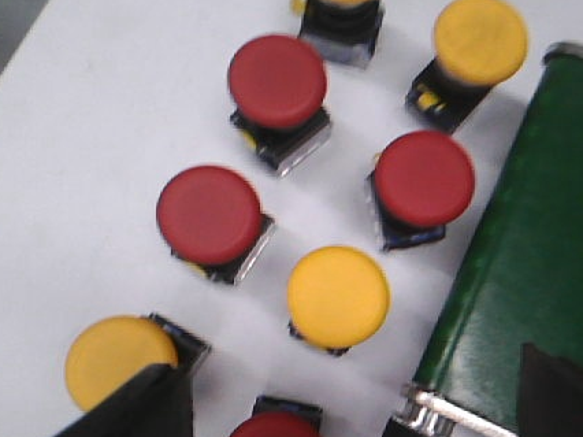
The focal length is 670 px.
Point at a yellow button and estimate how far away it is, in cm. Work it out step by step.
Pixel: (340, 289)
Edge pixels: (288, 297), (389, 297)
Size in pixels = 389 − 288 = 101 px
Physical size ≈ 3.7 cm
Distance = focal length × physical size ÷ size in pixels = 670 × 3.7 ÷ 101 = 24.5 cm
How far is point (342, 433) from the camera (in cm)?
31.3
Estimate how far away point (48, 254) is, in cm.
31.7
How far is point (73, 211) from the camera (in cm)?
32.1
